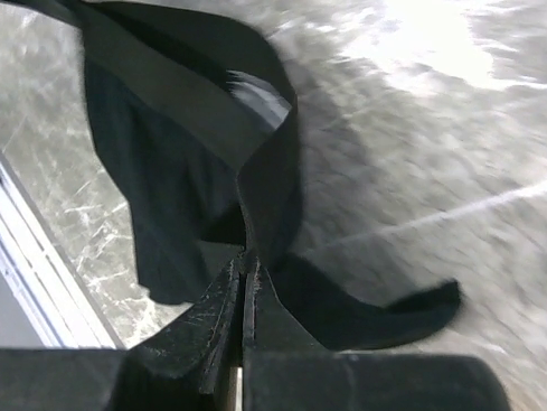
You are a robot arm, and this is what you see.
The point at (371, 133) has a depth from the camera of 27.3 cm.
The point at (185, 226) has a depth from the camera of 32.8 cm.
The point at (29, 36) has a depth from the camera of 40.9 cm.
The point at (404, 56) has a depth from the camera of 26.0 cm.
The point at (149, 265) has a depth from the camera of 36.3 cm.
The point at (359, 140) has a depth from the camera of 27.7 cm.
